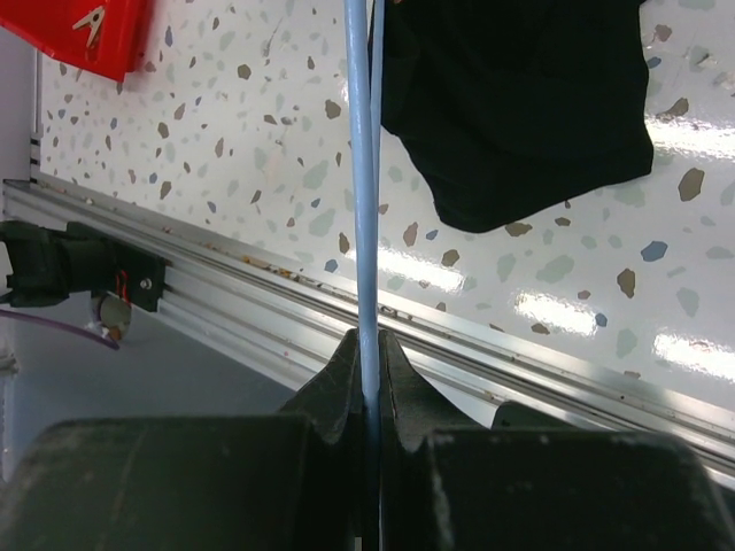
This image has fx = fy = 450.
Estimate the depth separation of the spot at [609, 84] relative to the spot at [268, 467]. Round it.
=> 26 cm.
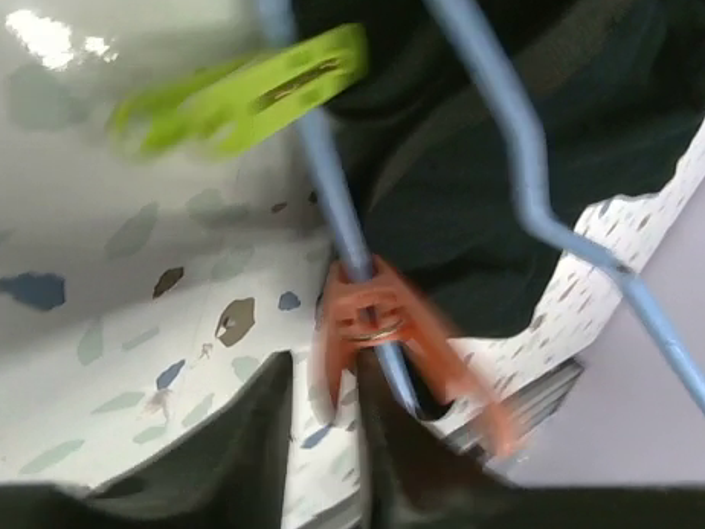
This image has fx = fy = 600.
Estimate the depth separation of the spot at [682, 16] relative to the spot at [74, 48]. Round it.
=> 11 cm.
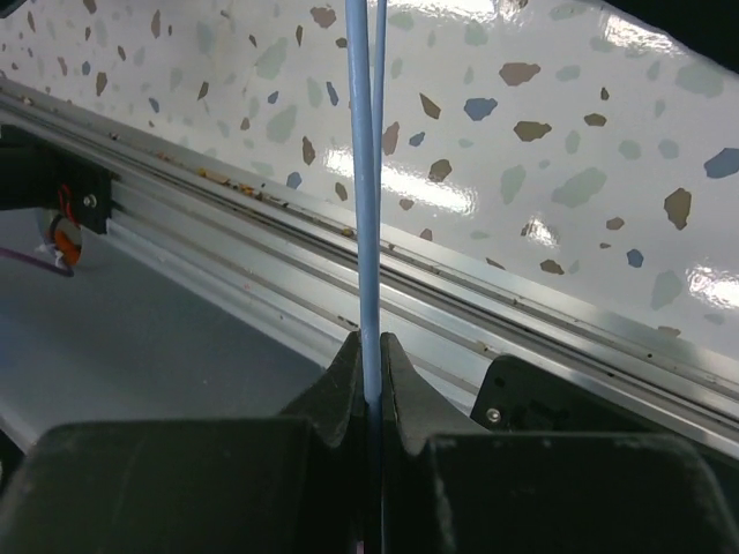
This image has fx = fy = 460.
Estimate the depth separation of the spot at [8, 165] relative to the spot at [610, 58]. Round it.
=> 22 cm.
